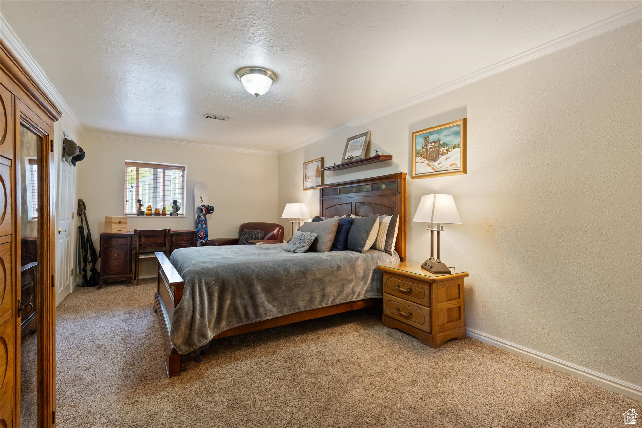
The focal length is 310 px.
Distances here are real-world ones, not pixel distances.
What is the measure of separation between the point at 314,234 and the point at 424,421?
204 cm

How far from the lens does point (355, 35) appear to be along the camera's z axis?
7.20 feet

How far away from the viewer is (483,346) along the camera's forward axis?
262cm

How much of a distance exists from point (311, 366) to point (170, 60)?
2650mm

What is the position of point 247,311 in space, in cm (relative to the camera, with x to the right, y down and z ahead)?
(-58, 77, 246)

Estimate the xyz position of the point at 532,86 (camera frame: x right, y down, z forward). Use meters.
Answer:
(1.63, -0.99, 2.41)

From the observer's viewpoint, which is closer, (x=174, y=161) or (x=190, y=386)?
(x=190, y=386)

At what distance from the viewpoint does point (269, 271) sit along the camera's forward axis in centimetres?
259

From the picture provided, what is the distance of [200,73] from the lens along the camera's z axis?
2.78 metres

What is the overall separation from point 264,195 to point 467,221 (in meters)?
4.23

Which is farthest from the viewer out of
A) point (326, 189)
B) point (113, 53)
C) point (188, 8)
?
point (326, 189)

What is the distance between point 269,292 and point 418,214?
1488 millimetres

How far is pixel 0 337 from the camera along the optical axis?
86 cm

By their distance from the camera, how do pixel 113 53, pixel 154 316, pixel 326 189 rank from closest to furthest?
1. pixel 113 53
2. pixel 154 316
3. pixel 326 189

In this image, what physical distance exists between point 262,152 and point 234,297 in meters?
4.24

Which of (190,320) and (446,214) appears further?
(446,214)

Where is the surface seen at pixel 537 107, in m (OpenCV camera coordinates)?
(1.65, -0.81, 2.38)

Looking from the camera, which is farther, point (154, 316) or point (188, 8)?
point (154, 316)

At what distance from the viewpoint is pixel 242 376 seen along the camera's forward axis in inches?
83.6

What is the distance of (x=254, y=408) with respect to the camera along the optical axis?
1774mm

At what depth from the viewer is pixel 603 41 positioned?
207cm

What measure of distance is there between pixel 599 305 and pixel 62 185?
207 inches

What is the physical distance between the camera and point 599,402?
6.10ft
